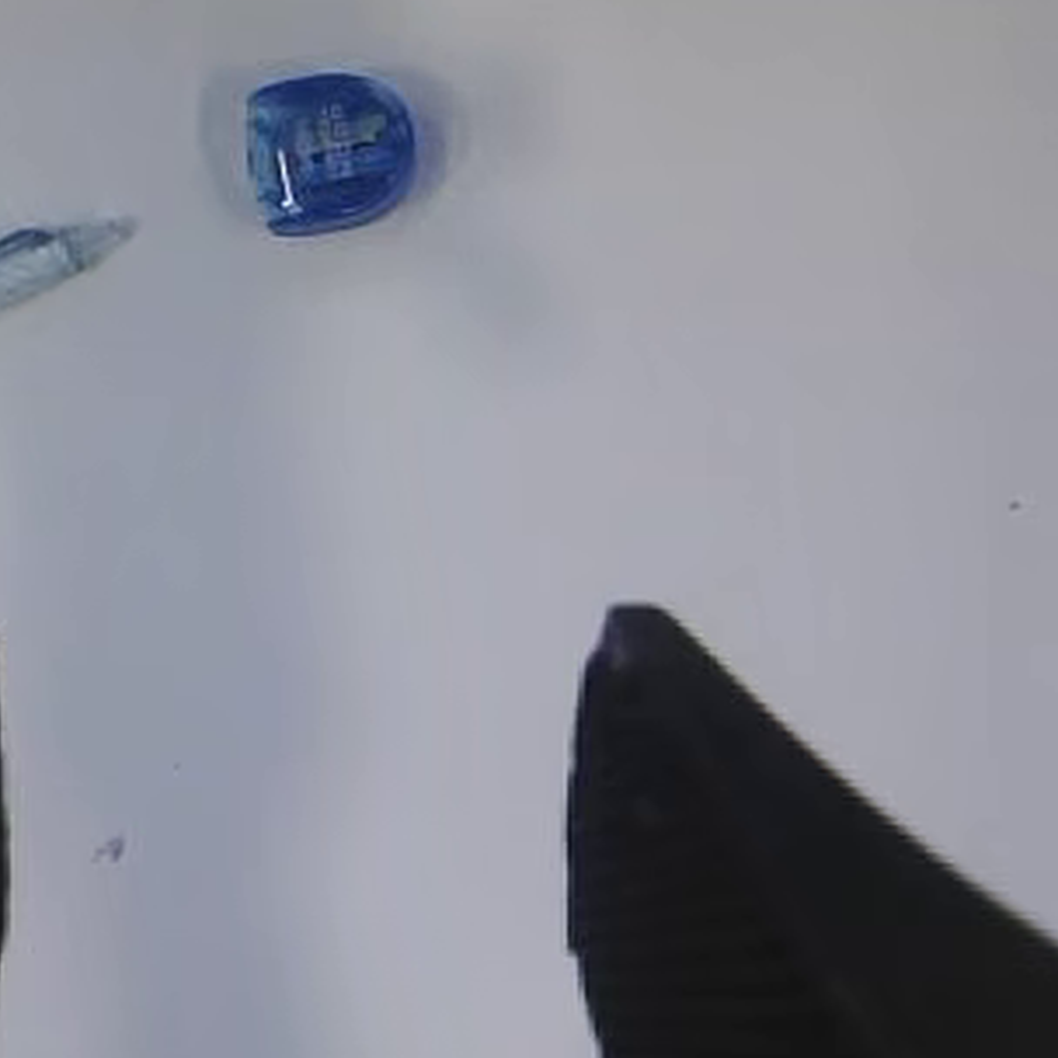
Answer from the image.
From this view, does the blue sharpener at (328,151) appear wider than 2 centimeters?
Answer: yes
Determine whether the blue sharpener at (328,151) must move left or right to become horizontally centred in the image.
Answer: right
